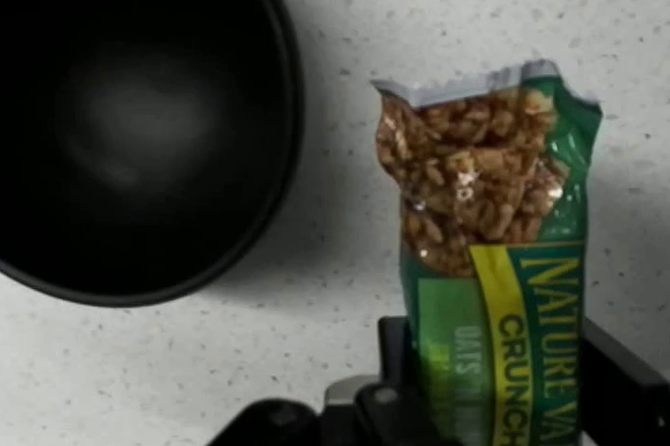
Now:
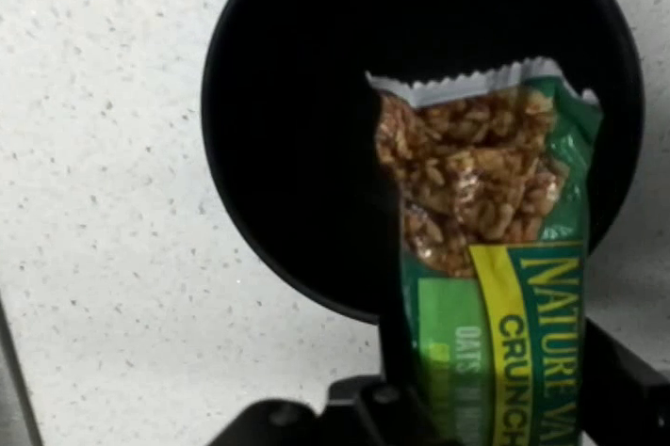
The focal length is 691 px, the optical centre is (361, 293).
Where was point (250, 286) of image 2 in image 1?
out of view
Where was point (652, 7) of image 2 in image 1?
[394, 0]
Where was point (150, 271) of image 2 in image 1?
out of view
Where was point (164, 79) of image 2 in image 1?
out of view
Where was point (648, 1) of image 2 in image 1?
out of view
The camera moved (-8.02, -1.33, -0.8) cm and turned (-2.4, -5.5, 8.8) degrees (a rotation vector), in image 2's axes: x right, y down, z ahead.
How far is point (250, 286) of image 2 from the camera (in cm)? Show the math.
Same point in image 1: out of view, so can't triangulate
Depth by eye ~ 29.9 cm
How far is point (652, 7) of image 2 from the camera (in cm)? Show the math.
Same point in image 1: (394, 0)
Lens distortion: small
Corrected for the turn = (394, 0) rotated by (2.4, 5.5, -8.8) degrees = (413, -43)
Parallax in x = 413 - 652 = -239 px
Pixels from centre = 413 - 361 = 52 px
Depth = (focal length * move right - pixels from centre * move ahead) / parallax = (691 * (-8.02) - 52 * (-0.8)) / (-239) = (-5541.82 - (-41.6)) / (-239) = -5500.22 / (-239) = 23.0 cm
